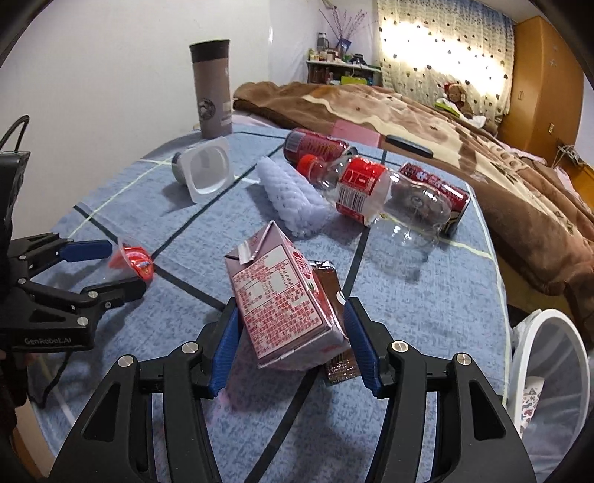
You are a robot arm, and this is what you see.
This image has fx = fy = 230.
**Is the separation between the brown blanket at column 427, row 123 and the camera under 0.4 m?
(1) No (2) Yes**
(1) No

**How much distance separates the camera from the brown wrapper at column 342, row 369?
(1) 0.082 m (2) 0.257 m (3) 0.120 m (4) 0.176 m**
(3) 0.120 m

**Compare pixel column 451, row 188 with the pink milk carton at column 282, row 297: which one is closer to the camera?
(1) pixel column 451, row 188 (2) the pink milk carton at column 282, row 297**
(2) the pink milk carton at column 282, row 297

**How far does pixel column 161, row 376 lie from the point of view of this shot?
(1) 0.062 m (2) 0.041 m**
(1) 0.062 m

**Between pixel column 319, row 236 and pixel column 219, row 180, which is further from where the shot was taken?
(1) pixel column 319, row 236 (2) pixel column 219, row 180**
(2) pixel column 219, row 180

**How far off is pixel column 219, row 350 from whoever took this picture?
(1) 0.032 m (2) 0.119 m (3) 0.049 m (4) 0.076 m**
(4) 0.076 m

**Which is the more distant of pixel column 463, row 103 and pixel column 454, row 193?
(1) pixel column 454, row 193 (2) pixel column 463, row 103**
(2) pixel column 463, row 103

